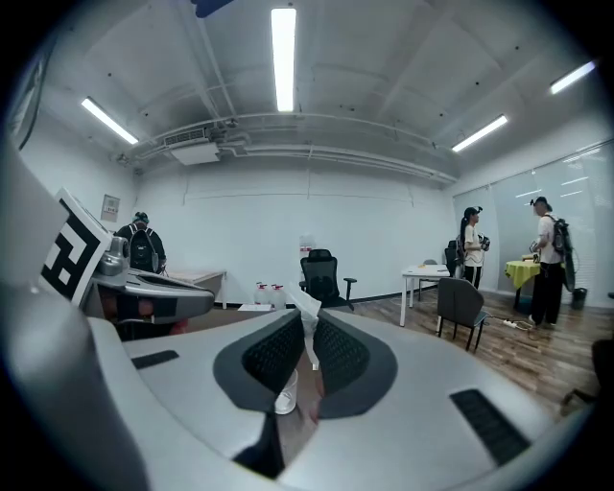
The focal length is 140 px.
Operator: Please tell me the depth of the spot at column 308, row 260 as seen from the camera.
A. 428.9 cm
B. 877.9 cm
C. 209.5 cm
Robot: C.
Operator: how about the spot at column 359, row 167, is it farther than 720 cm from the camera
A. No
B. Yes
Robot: A.
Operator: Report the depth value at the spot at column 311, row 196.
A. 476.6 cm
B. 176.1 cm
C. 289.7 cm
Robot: C.
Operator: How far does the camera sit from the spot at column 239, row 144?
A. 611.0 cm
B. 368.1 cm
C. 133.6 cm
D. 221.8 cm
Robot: D.
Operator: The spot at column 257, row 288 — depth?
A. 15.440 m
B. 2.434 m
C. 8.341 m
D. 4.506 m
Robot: B.
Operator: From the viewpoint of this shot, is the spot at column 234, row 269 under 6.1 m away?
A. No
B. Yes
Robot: B.
